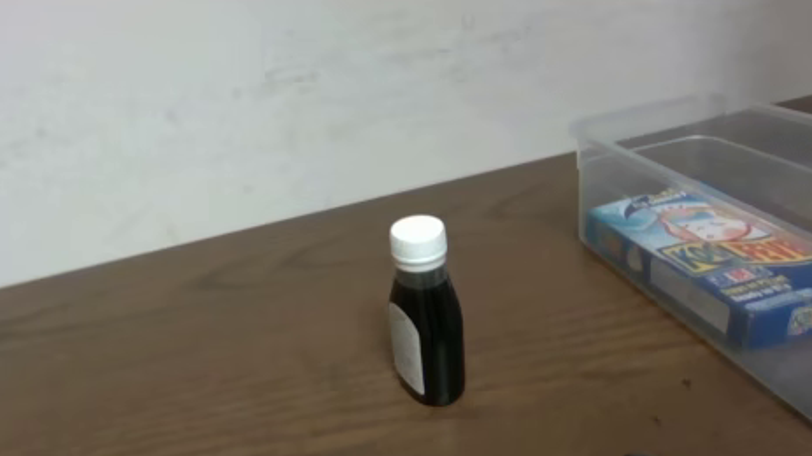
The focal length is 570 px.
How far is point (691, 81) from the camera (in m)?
0.637
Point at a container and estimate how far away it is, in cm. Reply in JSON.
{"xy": [690, 156], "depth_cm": 44.7}
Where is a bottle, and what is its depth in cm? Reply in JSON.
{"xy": [423, 311], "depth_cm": 31.3}
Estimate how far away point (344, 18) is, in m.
0.535
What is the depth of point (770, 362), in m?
0.306
